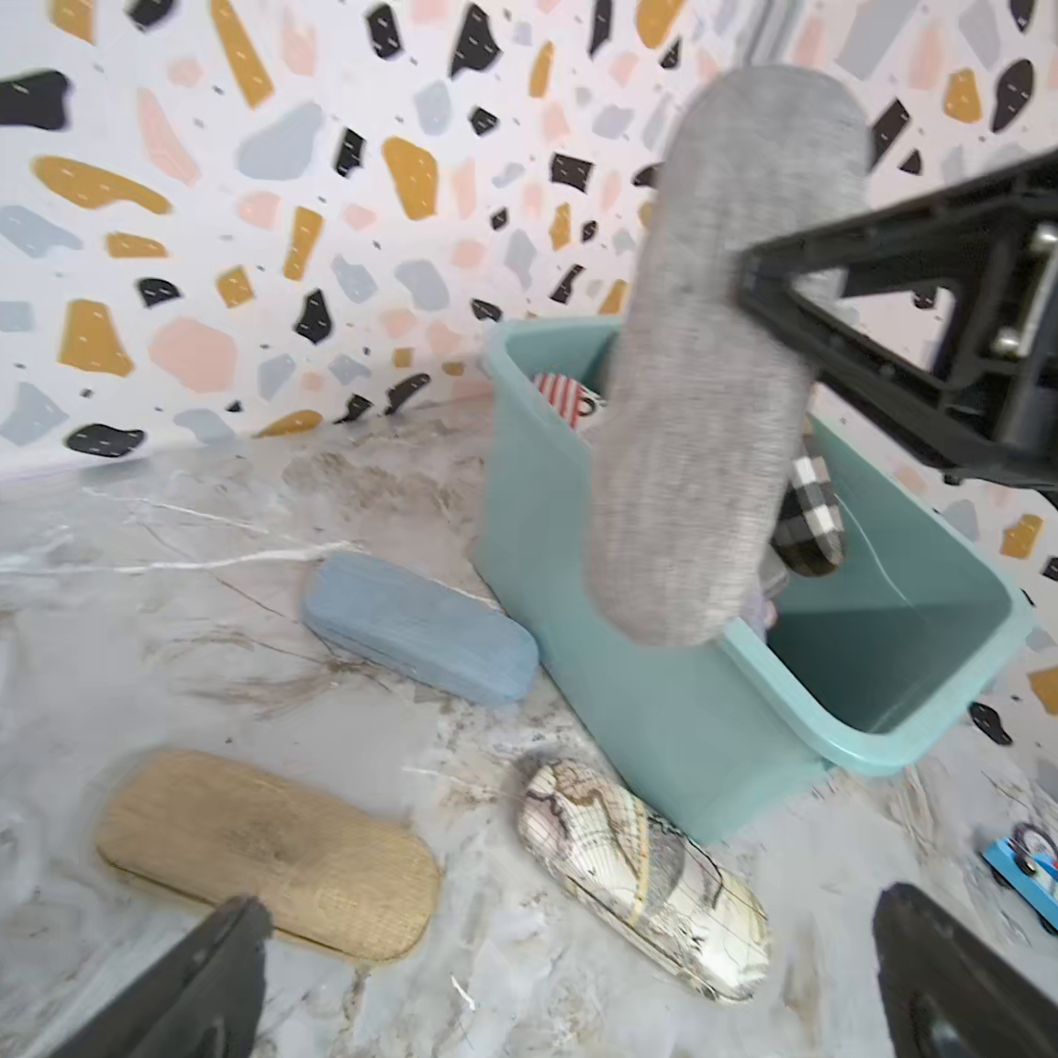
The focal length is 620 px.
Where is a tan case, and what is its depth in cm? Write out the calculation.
Position in the image: (213, 828)
Endpoints: (121, 791), (431, 915)
Size in the image = sqrt((431 - 121)^2 + (915 - 791)^2) = 334 px
True size: about 15.7 cm
Depth = focal length * true size / size in the image = 620 * 15.7 / 334 = 29.1 cm
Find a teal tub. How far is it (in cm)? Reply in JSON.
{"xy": [720, 724], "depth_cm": 31.3}
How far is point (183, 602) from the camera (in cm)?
39.6
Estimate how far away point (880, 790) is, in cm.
47.6
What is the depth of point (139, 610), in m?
0.383
